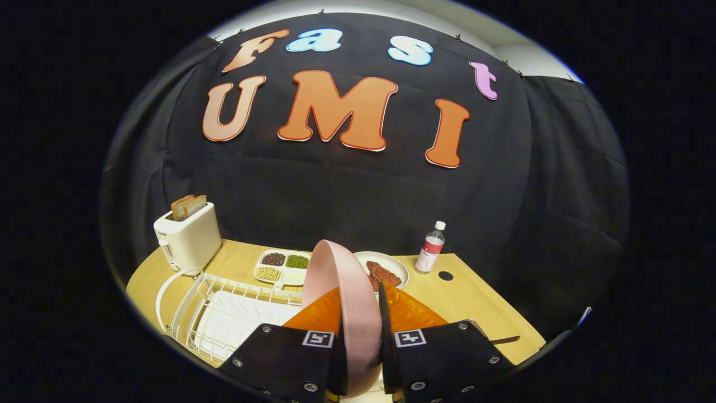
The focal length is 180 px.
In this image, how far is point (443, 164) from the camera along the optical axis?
1.953 ft

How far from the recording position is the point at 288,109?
45.9cm

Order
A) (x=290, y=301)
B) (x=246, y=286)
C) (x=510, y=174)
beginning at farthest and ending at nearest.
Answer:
(x=510, y=174), (x=290, y=301), (x=246, y=286)

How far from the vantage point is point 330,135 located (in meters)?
0.512

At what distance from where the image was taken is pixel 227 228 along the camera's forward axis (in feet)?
1.881

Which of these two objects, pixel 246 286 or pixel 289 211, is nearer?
pixel 246 286

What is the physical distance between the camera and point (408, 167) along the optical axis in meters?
0.584

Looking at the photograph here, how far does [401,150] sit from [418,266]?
42.3 centimetres

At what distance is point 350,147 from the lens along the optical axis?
0.536m

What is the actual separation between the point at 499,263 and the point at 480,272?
0.123 metres

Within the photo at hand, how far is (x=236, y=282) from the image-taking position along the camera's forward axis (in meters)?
0.265

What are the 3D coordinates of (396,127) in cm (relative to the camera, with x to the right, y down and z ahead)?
(11.0, -30.0, 52.8)

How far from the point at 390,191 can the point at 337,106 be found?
36.3 cm

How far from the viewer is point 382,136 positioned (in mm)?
535

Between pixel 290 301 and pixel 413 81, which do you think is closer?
pixel 290 301

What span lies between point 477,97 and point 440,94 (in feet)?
0.683

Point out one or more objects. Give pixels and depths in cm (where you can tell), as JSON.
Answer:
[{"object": "counter", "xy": [475, 302], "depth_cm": 37.9}, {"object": "dish rack", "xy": [224, 313]}, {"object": "pink plate", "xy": [347, 302], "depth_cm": 9.5}]

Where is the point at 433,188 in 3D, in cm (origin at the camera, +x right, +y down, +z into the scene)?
(25.4, -8.3, 62.4)
